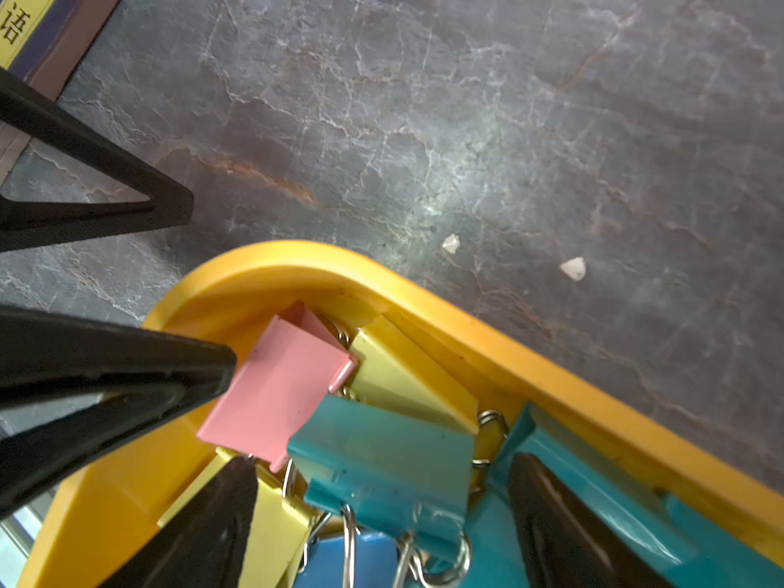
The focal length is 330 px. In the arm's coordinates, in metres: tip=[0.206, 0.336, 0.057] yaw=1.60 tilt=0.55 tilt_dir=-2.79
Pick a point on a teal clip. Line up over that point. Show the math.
Teal clip: pixel (692, 552)
Where the gripper would land: (399, 424)
Error right in the image ≈ 0.088 m
Error up in the image ≈ -0.018 m
Image right, in the arm's axes = (cos(yaw), sin(yaw)) = (cos(1.60), sin(1.60)) = (-0.029, 1.000)
Image up, in the arm's axes = (-sin(yaw), cos(yaw)) = (-1.000, -0.029)
Move = error right * image right + error up * image up = 0.088 * (-0.029, 1.000) + (-0.018) * (-1.000, -0.029) = (0.015, 0.089) m
Target = tip + move = (0.206, 0.336) + (0.015, 0.089) = (0.221, 0.425) m
Length of the move = sqrt(0.015^2 + 0.089^2) = 0.090 m
Lined up already (within 0.02 m)? 0.090 >= 0.02, so no
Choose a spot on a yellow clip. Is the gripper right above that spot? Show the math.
Yellow clip: pixel (401, 382)
Where the gripper would land: (399, 424)
Error right in the image ≈ 0.004 m
Error up in the image ≈ 0.023 m
Image right, in the arm's axes = (cos(yaw), sin(yaw)) = (cos(1.60), sin(1.60)) = (-0.029, 1.000)
Image up, in the arm's axes = (-sin(yaw), cos(yaw)) = (-1.000, -0.029)
Move = error right * image right + error up * image up = 0.004 * (-0.029, 1.000) + 0.023 * (-1.000, -0.029) = (-0.023, 0.003) m
Target = tip + move = (0.206, 0.336) + (-0.023, 0.003) = (0.183, 0.339) m
Length of the move = sqrt((-0.023)^2 + 0.003^2) = 0.023 m
Lined up (within 0.02 m)? 0.023 >= 0.02, so no
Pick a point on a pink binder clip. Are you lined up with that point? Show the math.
Pink binder clip: pixel (297, 366)
Where the gripper would land: (399, 424)
Error right in the image ≈ -0.029 m
Error up in the image ≈ 0.028 m
Image right, in the arm's axes = (cos(yaw), sin(yaw)) = (cos(1.60), sin(1.60)) = (-0.029, 1.000)
Image up, in the arm's axes = (-sin(yaw), cos(yaw)) = (-1.000, -0.029)
Move = error right * image right + error up * image up = -0.029 * (-0.029, 1.000) + 0.028 * (-1.000, -0.029) = (-0.027, -0.030) m
Target = tip + move = (0.206, 0.336) + (-0.027, -0.030) = (0.179, 0.306) m
Length of the move = sqrt((-0.027)^2 + (-0.030)^2) = 0.040 m
Lined up (within 0.02 m)? 0.040 >= 0.02, so no
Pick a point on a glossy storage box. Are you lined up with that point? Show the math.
Glossy storage box: pixel (110, 503)
Where the gripper would land: (399, 424)
Error right in the image ≈ -0.078 m
Error up in the image ≈ -0.009 m
Image right, in the arm's axes = (cos(yaw), sin(yaw)) = (cos(1.60), sin(1.60)) = (-0.029, 1.000)
Image up, in the arm's axes = (-sin(yaw), cos(yaw)) = (-1.000, -0.029)
Move = error right * image right + error up * image up = -0.078 * (-0.029, 1.000) + (-0.009) * (-1.000, -0.029) = (0.011, -0.078) m
Target = tip + move = (0.206, 0.336) + (0.011, -0.078) = (0.217, 0.258) m
Length of the move = sqrt(0.011^2 + (-0.078)^2) = 0.079 m
Lined up (within 0.02 m)? 0.079 >= 0.02, so no
